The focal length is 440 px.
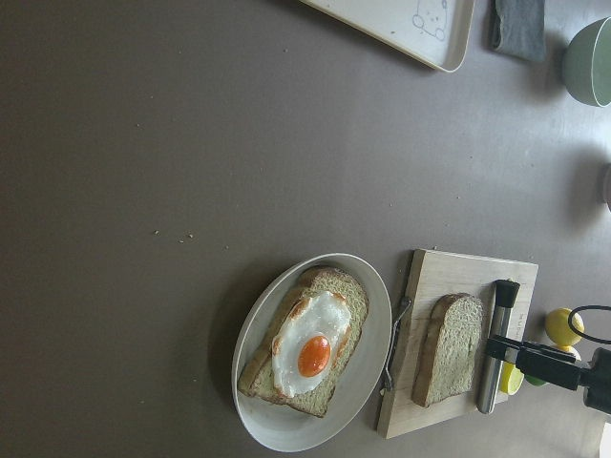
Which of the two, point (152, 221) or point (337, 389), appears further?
point (337, 389)

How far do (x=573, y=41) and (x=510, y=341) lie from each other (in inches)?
18.59

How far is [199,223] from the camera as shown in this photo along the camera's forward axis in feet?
1.170

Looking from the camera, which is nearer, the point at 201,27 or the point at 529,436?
the point at 201,27

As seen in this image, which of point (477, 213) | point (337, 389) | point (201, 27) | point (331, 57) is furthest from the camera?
point (477, 213)

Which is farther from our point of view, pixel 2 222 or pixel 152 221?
pixel 152 221

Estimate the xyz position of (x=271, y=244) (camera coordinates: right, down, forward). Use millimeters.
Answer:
(-31, 12, 404)

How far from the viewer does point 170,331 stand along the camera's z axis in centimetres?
35.6

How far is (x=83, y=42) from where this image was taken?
285mm

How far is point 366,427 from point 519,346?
0.234m

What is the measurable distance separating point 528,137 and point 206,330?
569mm

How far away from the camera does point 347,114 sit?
0.438m

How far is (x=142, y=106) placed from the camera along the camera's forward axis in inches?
12.37

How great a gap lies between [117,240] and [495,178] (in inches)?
20.65

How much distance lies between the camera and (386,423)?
550mm

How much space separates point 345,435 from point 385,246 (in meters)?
0.226

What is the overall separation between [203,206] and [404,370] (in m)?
0.337

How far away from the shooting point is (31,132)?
27.5cm

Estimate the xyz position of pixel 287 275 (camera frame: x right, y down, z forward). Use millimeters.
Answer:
(-16, 38, 387)

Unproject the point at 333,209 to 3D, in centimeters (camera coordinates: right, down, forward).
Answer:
(2.8, -2.2, 44.7)

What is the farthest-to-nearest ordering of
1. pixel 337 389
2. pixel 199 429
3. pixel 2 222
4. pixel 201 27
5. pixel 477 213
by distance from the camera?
pixel 477 213
pixel 337 389
pixel 199 429
pixel 201 27
pixel 2 222

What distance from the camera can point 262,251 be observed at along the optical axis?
39.9cm

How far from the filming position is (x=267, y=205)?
1.298ft
